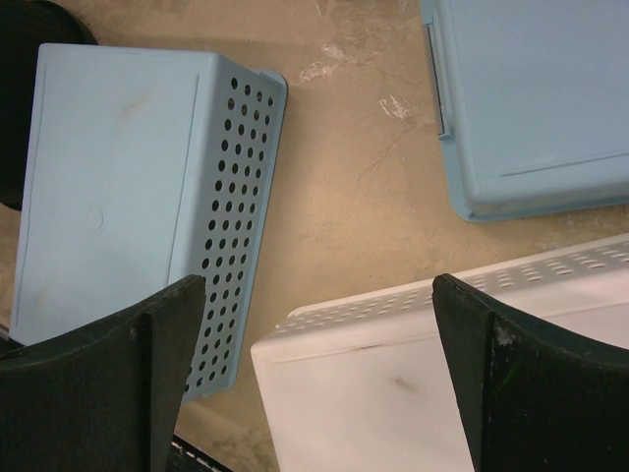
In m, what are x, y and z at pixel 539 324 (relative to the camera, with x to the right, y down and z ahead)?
(0.053, 0.020, 0.093)

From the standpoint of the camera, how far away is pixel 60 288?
12.68 inches

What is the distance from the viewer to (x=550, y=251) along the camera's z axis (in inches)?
10.24

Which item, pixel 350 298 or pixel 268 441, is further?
pixel 268 441

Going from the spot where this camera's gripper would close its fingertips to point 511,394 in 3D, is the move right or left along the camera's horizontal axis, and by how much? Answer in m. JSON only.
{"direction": "right", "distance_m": 0.046}

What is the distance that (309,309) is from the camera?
32.0 cm

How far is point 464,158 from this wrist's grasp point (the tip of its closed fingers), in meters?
0.110

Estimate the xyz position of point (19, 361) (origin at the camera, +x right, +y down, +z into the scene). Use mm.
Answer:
(-55, 22, 69)

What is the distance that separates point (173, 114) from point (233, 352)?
20.9 centimetres

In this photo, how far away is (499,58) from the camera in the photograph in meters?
0.192

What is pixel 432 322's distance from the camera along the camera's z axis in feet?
0.689

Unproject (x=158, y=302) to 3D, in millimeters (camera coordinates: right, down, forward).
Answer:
(-48, 18, 113)

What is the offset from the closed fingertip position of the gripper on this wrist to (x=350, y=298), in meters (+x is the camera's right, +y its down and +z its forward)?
(0.025, 0.030, 0.162)

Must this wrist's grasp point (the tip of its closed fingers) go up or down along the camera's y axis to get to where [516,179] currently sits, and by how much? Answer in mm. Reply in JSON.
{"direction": "up", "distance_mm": 47}

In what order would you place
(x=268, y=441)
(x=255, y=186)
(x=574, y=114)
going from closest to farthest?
1. (x=574, y=114)
2. (x=255, y=186)
3. (x=268, y=441)

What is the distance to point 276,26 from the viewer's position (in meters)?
0.331

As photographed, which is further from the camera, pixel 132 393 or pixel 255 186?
pixel 255 186

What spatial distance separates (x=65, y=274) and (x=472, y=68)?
1.106 feet

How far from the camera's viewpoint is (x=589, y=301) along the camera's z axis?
18.2cm

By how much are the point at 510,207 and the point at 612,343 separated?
0.285 ft

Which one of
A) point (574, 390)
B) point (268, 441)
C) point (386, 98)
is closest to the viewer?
point (574, 390)

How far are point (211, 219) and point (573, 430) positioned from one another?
254 mm

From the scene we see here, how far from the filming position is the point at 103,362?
0.265 feet

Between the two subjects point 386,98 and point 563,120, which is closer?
point 563,120

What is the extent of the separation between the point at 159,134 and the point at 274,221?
0.115 m

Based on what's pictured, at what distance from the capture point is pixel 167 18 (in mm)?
375

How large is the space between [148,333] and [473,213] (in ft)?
0.772
